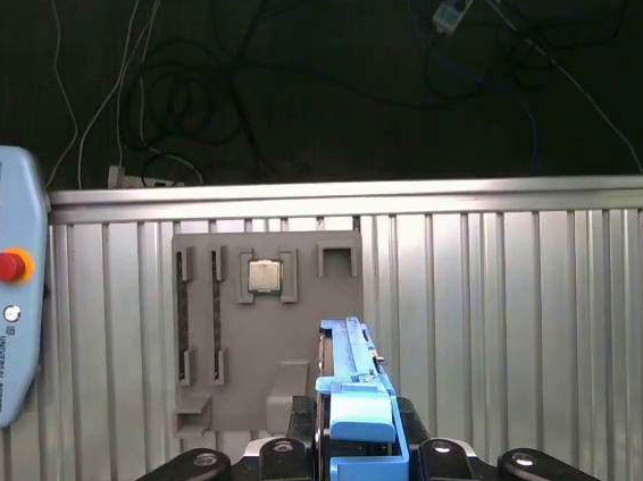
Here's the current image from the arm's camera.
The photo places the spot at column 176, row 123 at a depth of 1332 millimeters.
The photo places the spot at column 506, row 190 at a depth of 490 millimeters.
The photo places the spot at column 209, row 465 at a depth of 102 millimeters.
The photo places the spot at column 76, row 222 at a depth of 498 millimeters.
